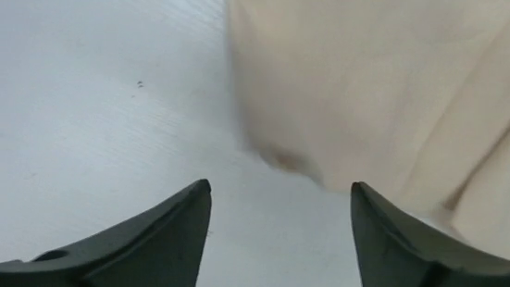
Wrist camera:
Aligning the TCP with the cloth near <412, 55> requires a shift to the right.
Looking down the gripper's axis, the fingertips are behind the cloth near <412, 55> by 16 centimeters.
